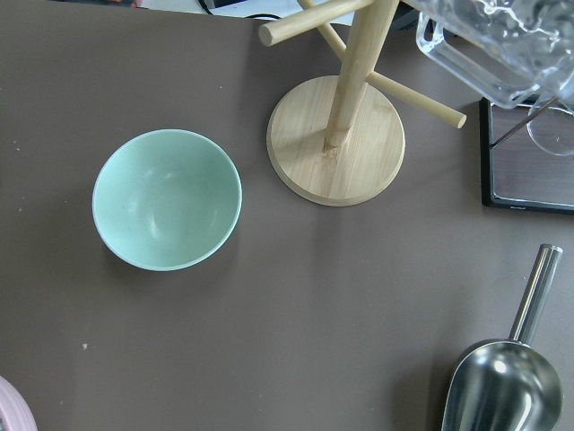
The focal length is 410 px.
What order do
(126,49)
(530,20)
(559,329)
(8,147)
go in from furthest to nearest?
1. (126,49)
2. (8,147)
3. (559,329)
4. (530,20)

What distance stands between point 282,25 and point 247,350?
299 millimetres

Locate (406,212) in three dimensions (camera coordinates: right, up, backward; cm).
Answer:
(12.6, 0.2, -43.9)

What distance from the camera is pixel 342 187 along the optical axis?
43.3 centimetres

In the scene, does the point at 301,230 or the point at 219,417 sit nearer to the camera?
the point at 219,417

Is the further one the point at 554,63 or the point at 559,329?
the point at 559,329

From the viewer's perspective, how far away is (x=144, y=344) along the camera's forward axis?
0.40 meters

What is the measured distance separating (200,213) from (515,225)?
1.086 feet

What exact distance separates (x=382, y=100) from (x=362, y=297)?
0.713ft

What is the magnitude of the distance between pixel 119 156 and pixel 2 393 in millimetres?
213

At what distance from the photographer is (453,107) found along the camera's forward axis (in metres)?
0.47

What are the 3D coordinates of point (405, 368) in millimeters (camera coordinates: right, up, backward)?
(113, -149, -399)

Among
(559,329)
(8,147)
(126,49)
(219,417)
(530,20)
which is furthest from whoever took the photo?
(126,49)

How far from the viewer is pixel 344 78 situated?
0.33 metres

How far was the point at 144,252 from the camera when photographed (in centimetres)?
38.8

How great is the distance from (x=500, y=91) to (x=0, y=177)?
46.9cm

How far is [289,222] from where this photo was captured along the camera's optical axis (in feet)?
1.42

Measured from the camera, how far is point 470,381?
0.37m

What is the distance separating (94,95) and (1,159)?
0.12m

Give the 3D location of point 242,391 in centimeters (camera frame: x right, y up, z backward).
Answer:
(-4.3, -16.7, -38.9)

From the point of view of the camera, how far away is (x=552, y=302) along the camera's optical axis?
0.42 m

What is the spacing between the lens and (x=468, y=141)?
1.520ft

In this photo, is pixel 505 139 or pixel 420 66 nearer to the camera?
pixel 505 139
